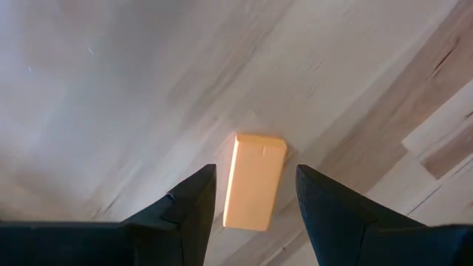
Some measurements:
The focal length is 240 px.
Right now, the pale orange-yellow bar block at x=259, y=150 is 3.0cm from the gripper tips.
